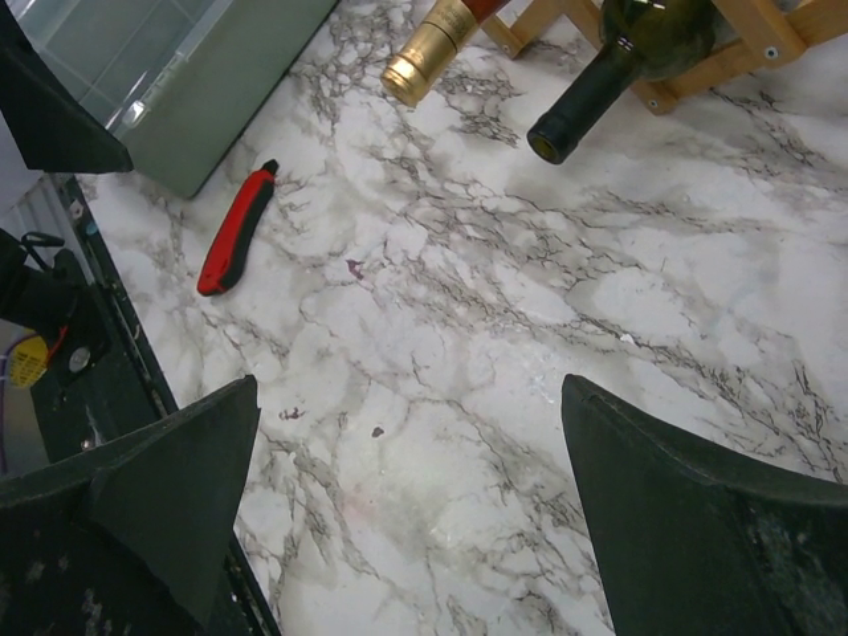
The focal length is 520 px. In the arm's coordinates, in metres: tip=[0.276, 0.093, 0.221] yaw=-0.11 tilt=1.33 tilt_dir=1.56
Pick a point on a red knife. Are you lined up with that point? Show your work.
Red knife: pixel (221, 270)
Where the gripper would land if lowered straight down: (546, 485)
Gap right in the picture ≈ -0.282 m
Gap up in the picture ≈ 0.210 m
Picture right, in the arm's axes = (cos(yaw), sin(yaw)) = (cos(-0.11), sin(-0.11)) = (0.994, -0.110)
Picture up, in the arm's axes = (-sin(yaw), cos(yaw)) = (0.110, 0.994)
Move = gap right * picture right + gap up * picture up = -0.282 * (0.994, -0.110) + 0.210 * (0.110, 0.994) = (-0.257, 0.240) m
Goal = tip + move = (0.276, 0.093) + (-0.257, 0.240) = (0.019, 0.333) m
Distance to move = sqrt((-0.257)^2 + 0.240^2) = 0.352 m
Lined up (within 0.02 m)? 0.352 >= 0.02, so no
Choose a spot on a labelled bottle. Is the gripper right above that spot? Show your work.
Labelled bottle: pixel (452, 20)
Where the gripper would land if lowered straight down: (546, 485)
Gap right in the picture ≈ -0.001 m
Gap up in the picture ≈ 0.246 m
Picture right, in the arm's axes = (cos(yaw), sin(yaw)) = (cos(-0.11), sin(-0.11)) = (0.994, -0.110)
Picture up, in the arm's axes = (-sin(yaw), cos(yaw)) = (0.110, 0.994)
Move = gap right * picture right + gap up * picture up = -0.001 * (0.994, -0.110) + 0.246 * (0.110, 0.994) = (0.026, 0.245) m
Goal = tip + move = (0.276, 0.093) + (0.026, 0.245) = (0.302, 0.338) m
Distance to move = sqrt(0.026^2 + 0.245^2) = 0.246 m
Lined up (within 0.02 m)? 0.246 >= 0.02, so no
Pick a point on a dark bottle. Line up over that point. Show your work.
Dark bottle: pixel (655, 39)
Where the gripper would land if lowered straight down: (546, 485)
Gap right in the picture ≈ 0.109 m
Gap up in the picture ≈ 0.235 m
Picture right, in the arm's axes = (cos(yaw), sin(yaw)) = (cos(-0.11), sin(-0.11)) = (0.994, -0.110)
Picture up, in the arm's axes = (-sin(yaw), cos(yaw)) = (0.110, 0.994)
Move = gap right * picture right + gap up * picture up = 0.109 * (0.994, -0.110) + 0.235 * (0.110, 0.994) = (0.134, 0.222) m
Goal = tip + move = (0.276, 0.093) + (0.134, 0.222) = (0.410, 0.315) m
Distance to move = sqrt(0.134^2 + 0.222^2) = 0.259 m
Lined up to begin with (within 0.02 m)? 0.259 >= 0.02, so no
